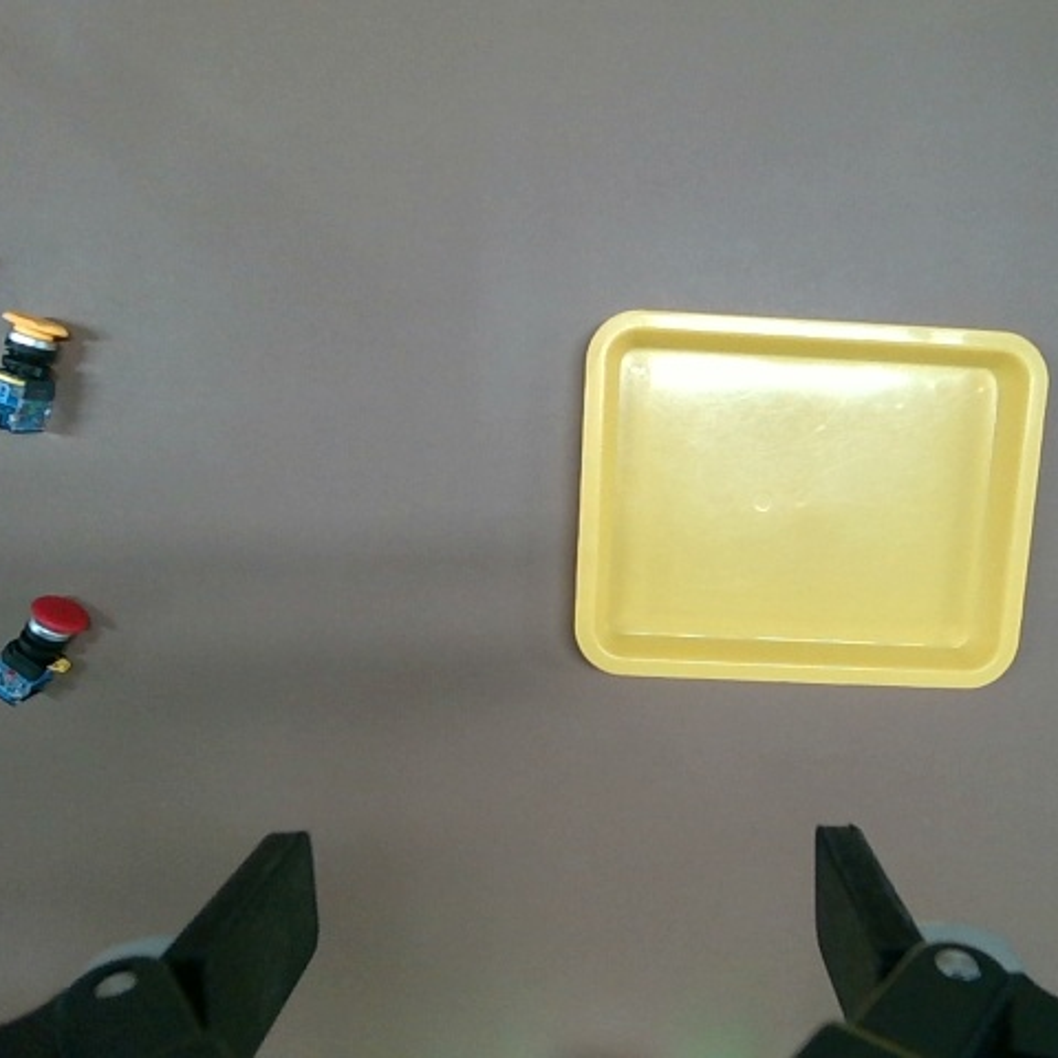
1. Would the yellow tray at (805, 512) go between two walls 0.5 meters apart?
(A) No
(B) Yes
B
